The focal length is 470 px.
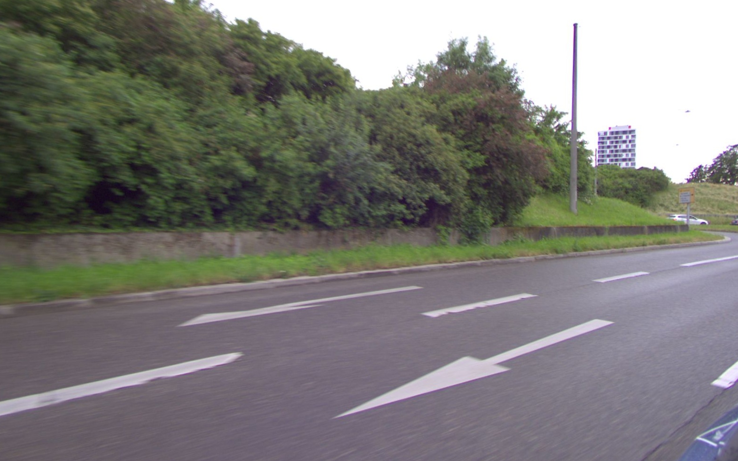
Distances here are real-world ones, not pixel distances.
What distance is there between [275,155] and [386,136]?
4632 mm

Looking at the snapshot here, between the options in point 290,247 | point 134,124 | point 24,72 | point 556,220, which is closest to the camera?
point 24,72

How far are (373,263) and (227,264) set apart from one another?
348 cm

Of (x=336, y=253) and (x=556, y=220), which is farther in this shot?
(x=556, y=220)

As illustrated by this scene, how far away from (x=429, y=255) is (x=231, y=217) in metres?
5.12

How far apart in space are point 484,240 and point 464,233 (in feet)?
3.25

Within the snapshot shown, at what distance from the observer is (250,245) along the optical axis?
10897 millimetres

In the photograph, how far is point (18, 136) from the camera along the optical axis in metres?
7.01

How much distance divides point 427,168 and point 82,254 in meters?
9.91

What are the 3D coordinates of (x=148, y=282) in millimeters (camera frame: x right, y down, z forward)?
(-3608, 820, 7450)

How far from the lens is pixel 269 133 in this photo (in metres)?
11.2

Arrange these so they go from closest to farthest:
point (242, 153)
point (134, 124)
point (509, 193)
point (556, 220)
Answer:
point (134, 124), point (242, 153), point (509, 193), point (556, 220)

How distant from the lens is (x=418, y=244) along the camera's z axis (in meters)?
14.8

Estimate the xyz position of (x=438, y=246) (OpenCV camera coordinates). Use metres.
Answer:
(2.15, 0.46, 14.81)

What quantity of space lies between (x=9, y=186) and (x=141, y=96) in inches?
144

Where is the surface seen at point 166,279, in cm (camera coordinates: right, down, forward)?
(-341, 80, 768)

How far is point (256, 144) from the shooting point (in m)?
11.6

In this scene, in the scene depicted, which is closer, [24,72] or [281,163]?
[24,72]

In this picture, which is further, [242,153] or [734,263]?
[734,263]

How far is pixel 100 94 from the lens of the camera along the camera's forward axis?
868cm

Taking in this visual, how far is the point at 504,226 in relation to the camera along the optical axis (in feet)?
59.4

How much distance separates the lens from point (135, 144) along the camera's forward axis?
29.2 ft

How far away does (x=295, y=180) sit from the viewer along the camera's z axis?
38.4 feet
